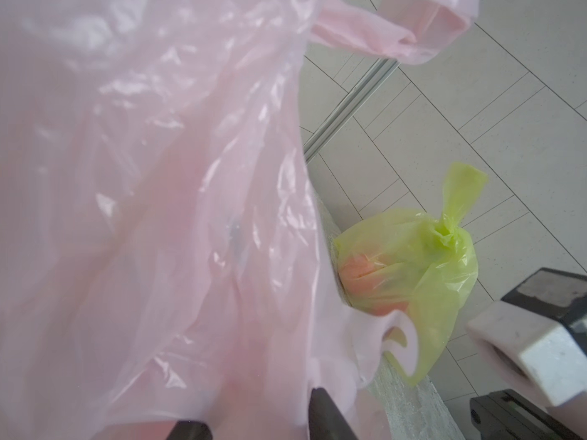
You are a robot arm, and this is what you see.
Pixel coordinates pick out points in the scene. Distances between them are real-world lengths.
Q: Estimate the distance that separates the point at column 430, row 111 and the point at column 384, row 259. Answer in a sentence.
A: I get 33.8 cm.
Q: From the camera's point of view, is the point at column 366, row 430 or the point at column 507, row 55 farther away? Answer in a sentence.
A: The farther one is the point at column 507, row 55.
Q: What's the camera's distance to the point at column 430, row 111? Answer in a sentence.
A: It's 63.8 cm away.
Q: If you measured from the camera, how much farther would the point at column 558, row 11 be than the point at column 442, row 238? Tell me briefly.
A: by 9.2 cm
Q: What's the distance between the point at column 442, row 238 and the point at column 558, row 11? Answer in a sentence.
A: I get 42.1 cm.
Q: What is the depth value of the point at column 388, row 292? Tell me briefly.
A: 48.0 cm from the camera.
